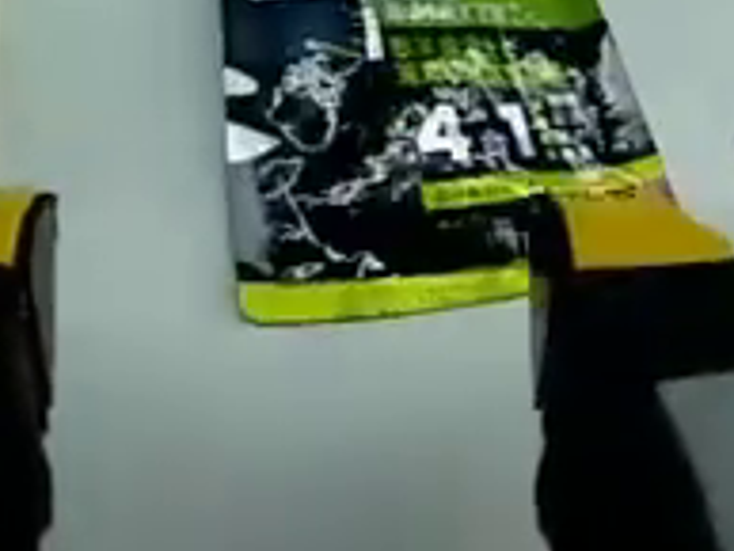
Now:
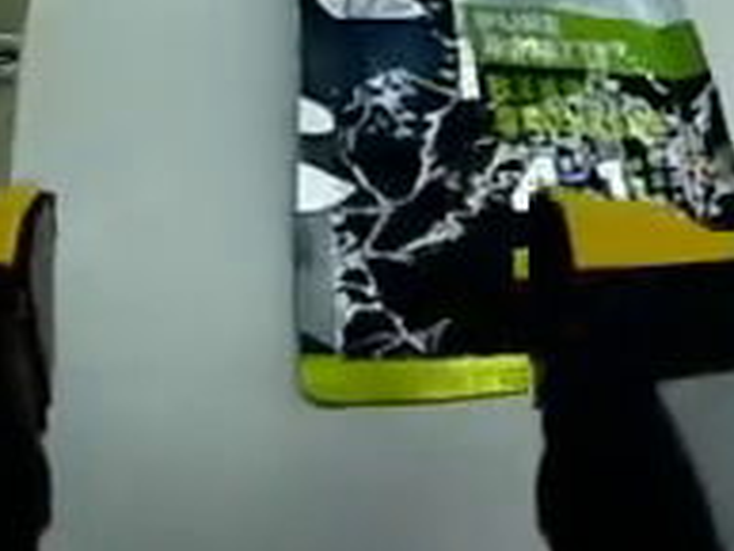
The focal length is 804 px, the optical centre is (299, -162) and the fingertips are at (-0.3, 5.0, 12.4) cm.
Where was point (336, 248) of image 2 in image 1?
[260, 188]
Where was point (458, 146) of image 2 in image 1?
[368, 100]
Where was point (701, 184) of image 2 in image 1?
[601, 120]
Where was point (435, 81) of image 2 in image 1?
[344, 46]
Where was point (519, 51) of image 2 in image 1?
[419, 15]
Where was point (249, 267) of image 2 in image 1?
[192, 220]
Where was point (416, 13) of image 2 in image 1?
out of view
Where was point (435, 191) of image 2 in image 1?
[348, 140]
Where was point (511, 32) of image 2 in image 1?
out of view
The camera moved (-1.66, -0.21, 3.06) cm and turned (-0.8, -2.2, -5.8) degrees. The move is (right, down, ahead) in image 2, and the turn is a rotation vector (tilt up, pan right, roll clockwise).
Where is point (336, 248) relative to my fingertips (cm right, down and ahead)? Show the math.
Match in image 1: (260, 188)
Lens distortion: too large to triangulate
Depth: about 14.3 cm
Right of the camera: about 0.7 cm
Down from the camera: about 8.1 cm
Offset = (right, down, depth) - fingertips = (0.7, 8.1, 14.3) - (-0.3, 5.0, 12.4) = (1.0, 3.1, 1.9) cm
If I closed now, would that point be between the fingertips? no
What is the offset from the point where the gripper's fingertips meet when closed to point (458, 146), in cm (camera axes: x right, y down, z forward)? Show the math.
Match in image 1: (368, 100)
Lens distortion: too large to triangulate
Depth: about 16.5 cm
Right of the camera: about 3.5 cm
Down from the camera: about 6.8 cm
Offset = (right, down, depth) - fingertips = (3.5, 6.8, 16.5) - (-0.3, 5.0, 12.4) = (3.8, 1.8, 4.1) cm
If I closed now, would that point be between the fingertips? no
